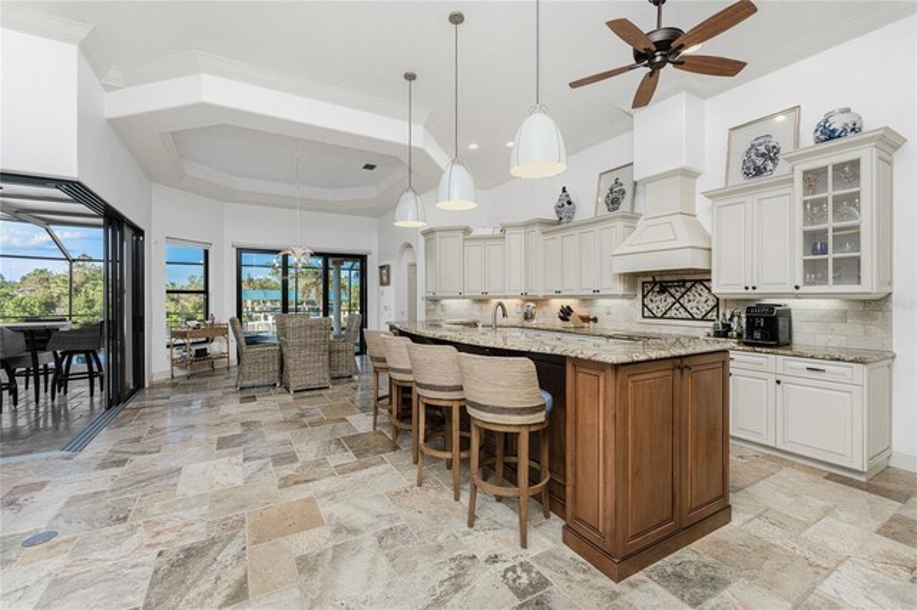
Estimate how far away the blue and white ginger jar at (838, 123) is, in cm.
319.1
